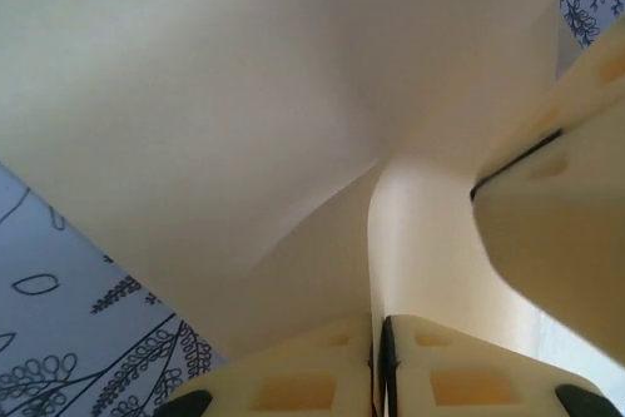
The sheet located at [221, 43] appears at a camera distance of 3 inches.
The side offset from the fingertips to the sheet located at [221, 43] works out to 1 inch left.
